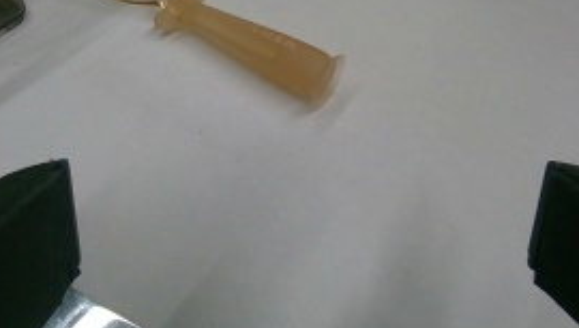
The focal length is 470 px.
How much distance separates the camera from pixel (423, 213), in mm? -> 153 millimeters
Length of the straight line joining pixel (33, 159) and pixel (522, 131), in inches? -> 6.9 inches
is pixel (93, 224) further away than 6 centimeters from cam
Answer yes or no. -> Yes
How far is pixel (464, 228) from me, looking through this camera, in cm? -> 15.2 centimeters
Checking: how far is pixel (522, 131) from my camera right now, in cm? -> 18.1 centimeters
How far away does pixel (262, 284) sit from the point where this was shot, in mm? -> 132 millimeters
